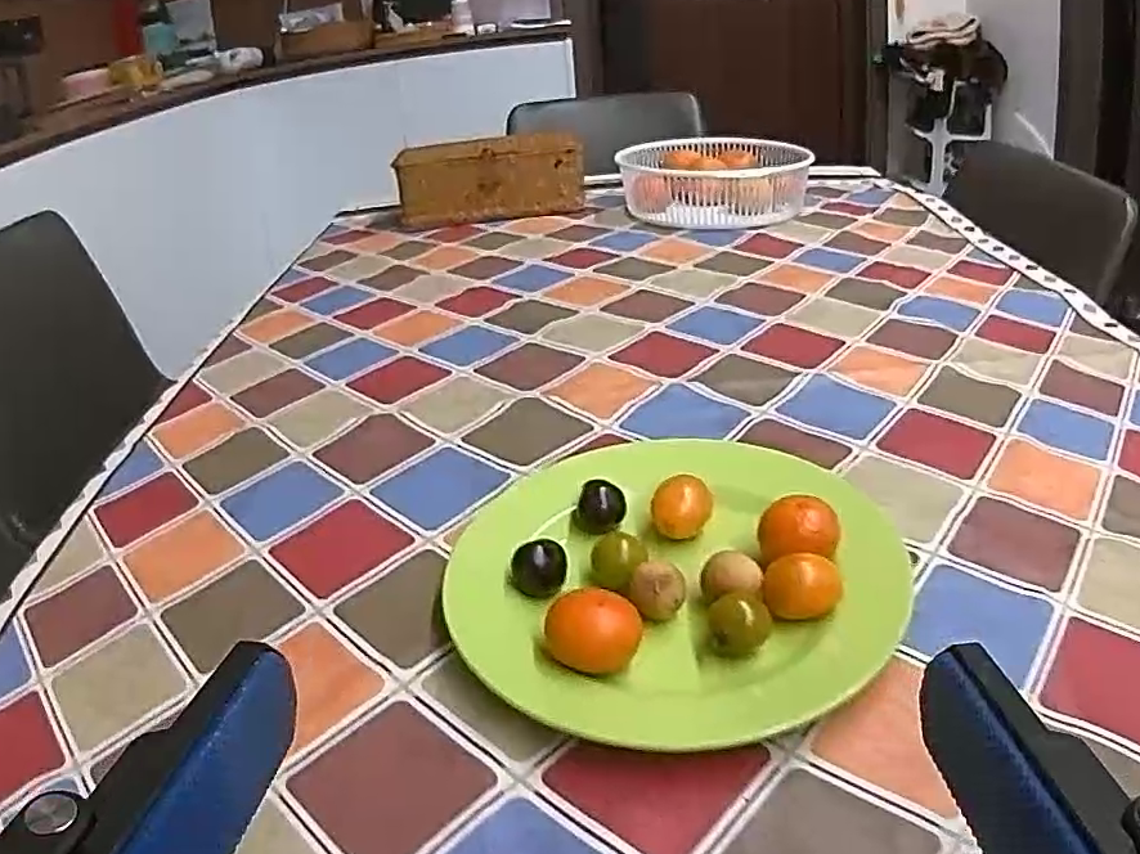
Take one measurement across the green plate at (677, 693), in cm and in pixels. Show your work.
True size ≈ 21.4 cm
Edge pixels: (443, 595), (911, 595)
Size in the image = 911 − 443 = 468 px
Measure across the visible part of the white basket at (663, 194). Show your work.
True size ≈ 23.1 cm
Edge pixels: (622, 182), (806, 182)
Size in the image = 806 − 622 = 184 px
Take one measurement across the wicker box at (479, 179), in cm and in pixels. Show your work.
True size ≈ 24.9 cm
Edge pixels: (397, 188), (582, 169)
Size in the image = √((582 − 397)² + (188 − 169)²) = 186 px
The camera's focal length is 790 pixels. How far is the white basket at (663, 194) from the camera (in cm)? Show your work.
Distance from the camera = focal length × true size ÷ size in the image = 790 × 23.1 ÷ 184 = 99.2 cm
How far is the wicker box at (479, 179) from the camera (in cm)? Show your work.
Distance from the camera = focal length × true size ÷ size in the image = 790 × 24.9 ÷ 186 = 105.8 cm
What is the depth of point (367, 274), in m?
0.87
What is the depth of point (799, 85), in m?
2.37
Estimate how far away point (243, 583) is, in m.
0.40
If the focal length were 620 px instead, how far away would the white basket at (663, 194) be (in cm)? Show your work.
Distance from the camera = focal length × true size ÷ size in the image = 620 × 23.1 ÷ 184 = 77.8 cm
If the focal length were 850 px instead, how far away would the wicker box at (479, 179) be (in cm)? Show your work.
Distance from the camera = focal length × true size ÷ size in the image = 850 × 24.9 ÷ 186 = 113.8 cm
